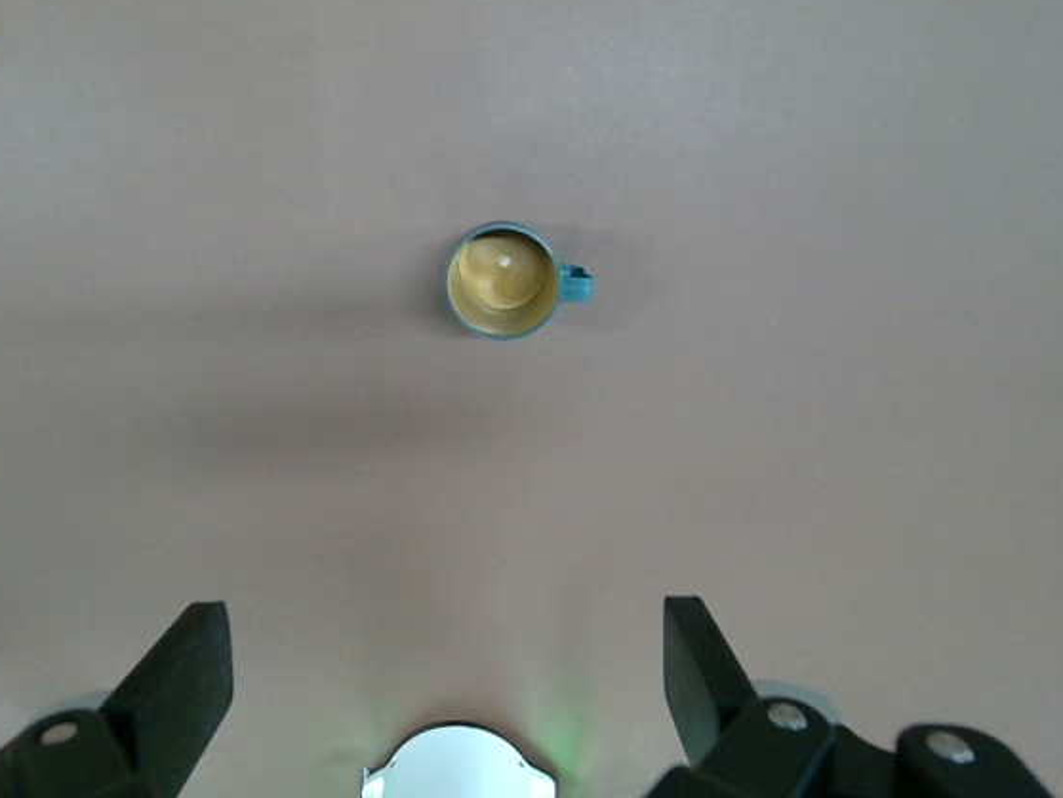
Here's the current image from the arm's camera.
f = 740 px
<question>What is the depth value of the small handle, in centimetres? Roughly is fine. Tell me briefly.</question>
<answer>I'd estimate 58cm.</answer>
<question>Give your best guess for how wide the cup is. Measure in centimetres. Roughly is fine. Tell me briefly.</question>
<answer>Maybe 9cm.</answer>
